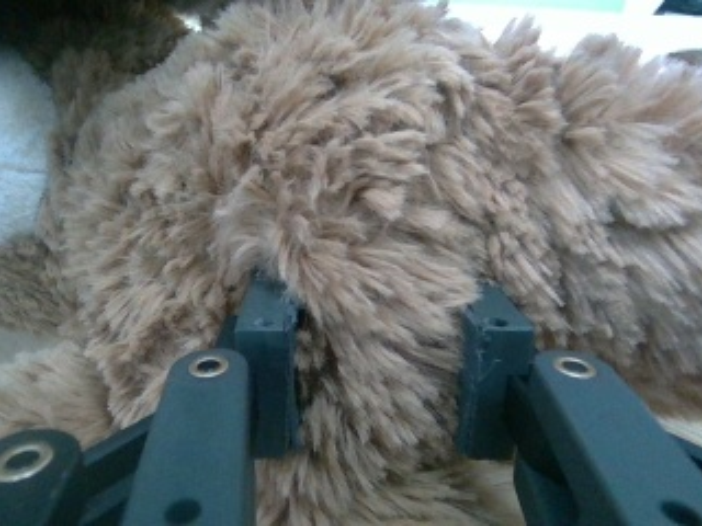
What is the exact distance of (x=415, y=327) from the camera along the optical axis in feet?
0.27

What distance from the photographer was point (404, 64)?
0.286 ft

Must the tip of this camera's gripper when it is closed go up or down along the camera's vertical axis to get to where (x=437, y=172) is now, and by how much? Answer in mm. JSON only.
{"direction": "up", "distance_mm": 23}

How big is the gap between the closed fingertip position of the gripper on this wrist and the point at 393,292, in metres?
0.03

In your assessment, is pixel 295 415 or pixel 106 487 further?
pixel 295 415

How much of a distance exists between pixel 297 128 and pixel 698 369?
91mm

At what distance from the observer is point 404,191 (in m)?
0.08

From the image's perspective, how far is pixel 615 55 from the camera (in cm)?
9.8

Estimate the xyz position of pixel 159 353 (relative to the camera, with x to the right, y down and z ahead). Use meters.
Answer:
(-0.038, 0.018, 0.092)

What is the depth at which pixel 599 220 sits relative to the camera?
0.283ft

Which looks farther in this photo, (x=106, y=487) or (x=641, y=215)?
(x=641, y=215)

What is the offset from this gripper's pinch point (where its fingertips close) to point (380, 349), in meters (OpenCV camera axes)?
(0.003, 0.008, -0.032)

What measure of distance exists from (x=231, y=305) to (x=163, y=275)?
0.051 feet

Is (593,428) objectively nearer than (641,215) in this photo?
Yes

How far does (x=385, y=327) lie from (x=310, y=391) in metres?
0.02

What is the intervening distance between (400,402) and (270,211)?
40 millimetres

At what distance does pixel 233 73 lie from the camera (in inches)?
3.62

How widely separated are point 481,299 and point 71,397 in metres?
0.09

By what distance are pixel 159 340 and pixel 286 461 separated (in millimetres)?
34

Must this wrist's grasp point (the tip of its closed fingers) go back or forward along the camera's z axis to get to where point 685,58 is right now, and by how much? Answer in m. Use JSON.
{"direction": "forward", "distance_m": 0.216}

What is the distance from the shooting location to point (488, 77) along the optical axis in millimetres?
89

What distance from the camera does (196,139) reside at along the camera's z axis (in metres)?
0.09

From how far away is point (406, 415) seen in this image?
0.08 meters

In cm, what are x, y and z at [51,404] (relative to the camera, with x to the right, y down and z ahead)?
(-6.2, 3.0, 9.5)

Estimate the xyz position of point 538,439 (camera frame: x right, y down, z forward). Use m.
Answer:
(0.026, 0.024, 0.067)
